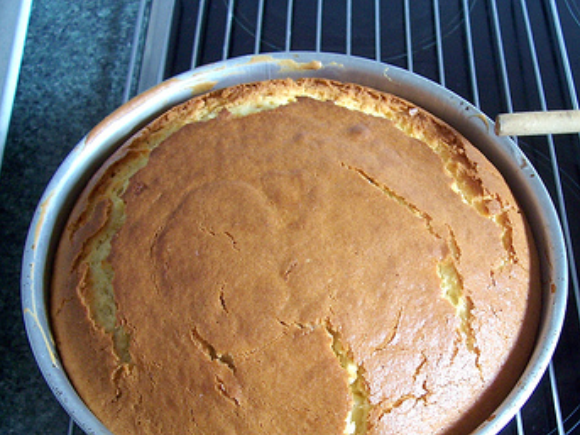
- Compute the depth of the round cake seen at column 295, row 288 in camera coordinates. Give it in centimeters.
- 41 cm.
